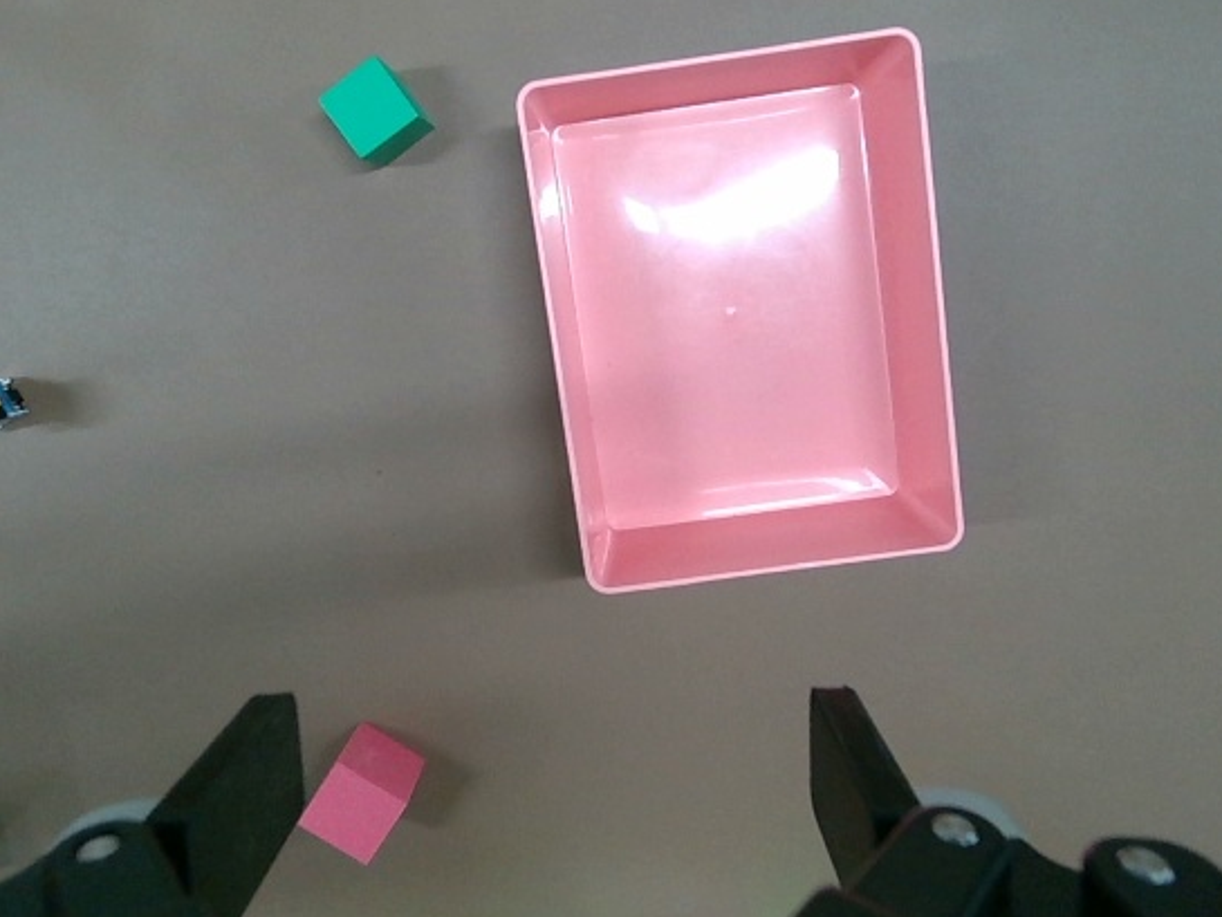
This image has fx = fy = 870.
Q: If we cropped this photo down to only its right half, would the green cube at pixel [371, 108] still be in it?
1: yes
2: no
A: 2
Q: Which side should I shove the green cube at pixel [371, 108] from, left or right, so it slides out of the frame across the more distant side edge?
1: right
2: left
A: 2
